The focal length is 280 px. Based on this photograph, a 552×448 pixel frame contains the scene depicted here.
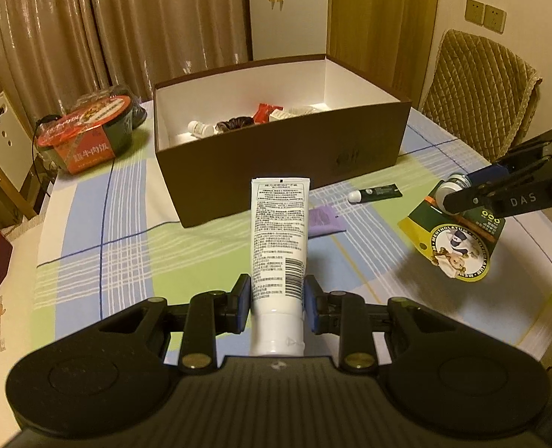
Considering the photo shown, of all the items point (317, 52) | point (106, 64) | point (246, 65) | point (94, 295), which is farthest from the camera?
point (106, 64)

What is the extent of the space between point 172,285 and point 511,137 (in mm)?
960

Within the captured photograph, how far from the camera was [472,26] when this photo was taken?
0.601m

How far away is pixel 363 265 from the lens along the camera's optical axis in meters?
0.299

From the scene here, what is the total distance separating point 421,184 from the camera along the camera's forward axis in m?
0.386

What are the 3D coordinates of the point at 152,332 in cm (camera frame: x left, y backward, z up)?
(3.7, -7.4, -3.3)

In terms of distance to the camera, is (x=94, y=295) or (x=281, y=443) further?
(x=94, y=295)

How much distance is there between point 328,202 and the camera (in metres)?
0.365

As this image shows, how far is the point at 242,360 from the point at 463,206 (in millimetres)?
224

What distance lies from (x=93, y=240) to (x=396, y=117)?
17.99 inches

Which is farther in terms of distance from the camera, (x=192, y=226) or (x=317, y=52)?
(x=317, y=52)

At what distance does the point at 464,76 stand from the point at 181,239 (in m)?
1.005

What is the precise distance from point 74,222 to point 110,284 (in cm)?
15.4

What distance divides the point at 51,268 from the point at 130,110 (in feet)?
0.985

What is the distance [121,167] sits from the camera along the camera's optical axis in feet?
1.430

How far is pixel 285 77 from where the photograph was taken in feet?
1.591

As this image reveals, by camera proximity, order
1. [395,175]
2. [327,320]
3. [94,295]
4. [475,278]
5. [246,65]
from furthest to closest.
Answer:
[246,65] > [395,175] > [94,295] > [475,278] > [327,320]

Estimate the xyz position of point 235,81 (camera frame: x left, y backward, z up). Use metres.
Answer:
(0.074, -0.458, 0.259)

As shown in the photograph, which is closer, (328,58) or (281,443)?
(281,443)

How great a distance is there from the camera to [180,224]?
34.8 centimetres

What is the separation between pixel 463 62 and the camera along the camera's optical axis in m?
0.678

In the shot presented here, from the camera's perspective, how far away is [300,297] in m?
0.142

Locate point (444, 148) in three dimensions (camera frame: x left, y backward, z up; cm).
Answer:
(-32.4, -45.0, 14.2)
